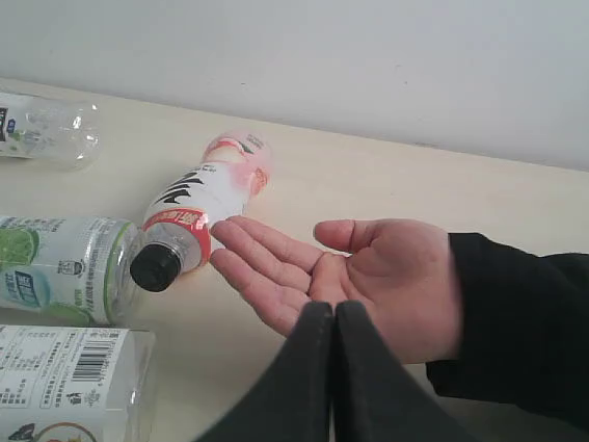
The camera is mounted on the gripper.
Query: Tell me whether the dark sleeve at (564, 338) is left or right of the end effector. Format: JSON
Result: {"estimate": "right"}
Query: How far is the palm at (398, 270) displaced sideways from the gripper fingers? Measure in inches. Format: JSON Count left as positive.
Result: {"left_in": -1.4}
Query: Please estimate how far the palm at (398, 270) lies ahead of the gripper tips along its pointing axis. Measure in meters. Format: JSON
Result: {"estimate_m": 0.132}
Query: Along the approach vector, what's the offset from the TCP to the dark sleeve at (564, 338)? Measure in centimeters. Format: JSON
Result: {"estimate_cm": 9.9}
